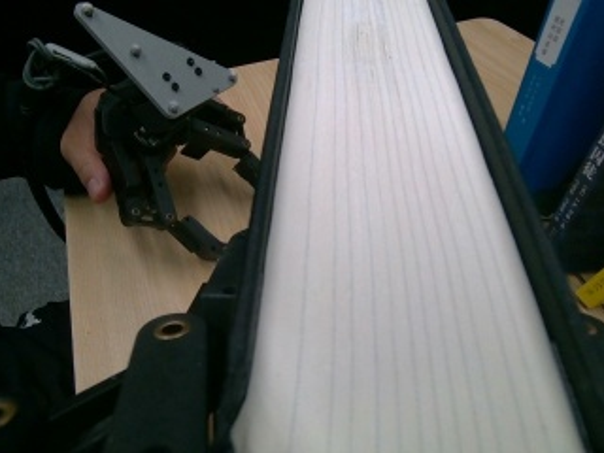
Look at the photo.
**Question:** Compute the depth of pixel (34, 176) in camera coordinates. Answer in centimeters. Leave out the unit.
**Answer:** 33.8

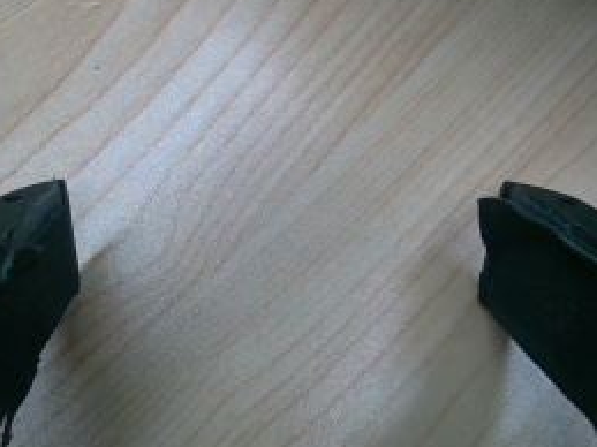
**Question:** Compute the depth of pixel (210, 100) in camera coordinates. Answer in centimeters. Leave out the unit.
**Answer:** 11.6

